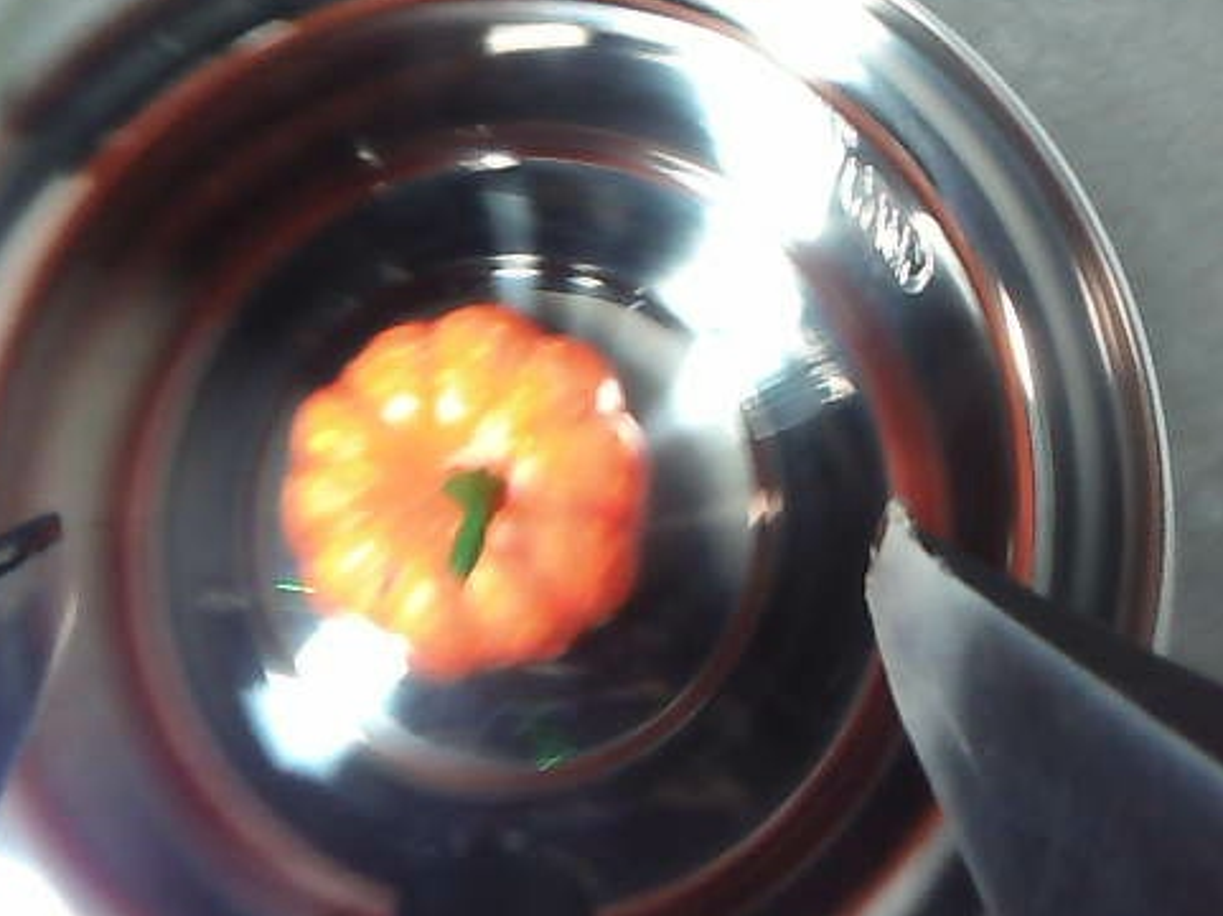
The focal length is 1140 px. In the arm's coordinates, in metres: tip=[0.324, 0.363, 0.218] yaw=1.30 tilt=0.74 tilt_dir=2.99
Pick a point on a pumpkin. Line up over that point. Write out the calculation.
Pumpkin: at (466, 487)
Spot straight below the gripper: (541, 672)
Error right in the image ≈ -0.010 m
Error up in the image ≈ 0.026 m
Image right, in the arm's axes = (cos(yaw), sin(yaw)) = (cos(1.30), sin(1.30)) = (0.267, 0.964)
Image up, in the arm's axes = (-sin(yaw), cos(yaw)) = (-0.964, 0.267)
Move = error right × image right + error up × image up = -0.010 × (0.267, 0.964) + 0.026 × (-0.964, 0.267) = (-0.028, -0.003) m
Goal = tip + move = (0.324, 0.363) + (-0.028, -0.003) = (0.296, 0.360) m
Distance to move = √((-0.028)² + (-0.003)²) = 0.028 m
Lined up before moving (within 0.02 m)? 0.028 ≥ 0.02, so no
